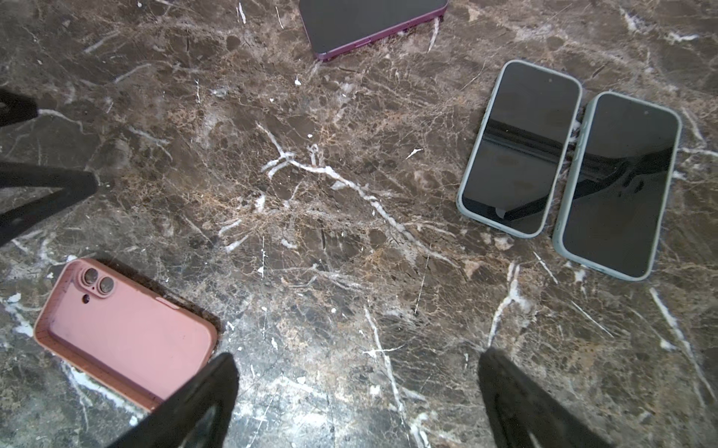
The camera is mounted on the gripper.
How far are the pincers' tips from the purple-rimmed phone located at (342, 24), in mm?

292 millimeters, roughly.

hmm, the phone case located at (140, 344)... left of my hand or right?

Left, I think.

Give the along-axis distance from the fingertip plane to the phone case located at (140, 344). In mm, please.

Close to 90 millimeters.

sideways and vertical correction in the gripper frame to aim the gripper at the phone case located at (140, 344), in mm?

Move 188 millimeters left and 100 millimeters down.

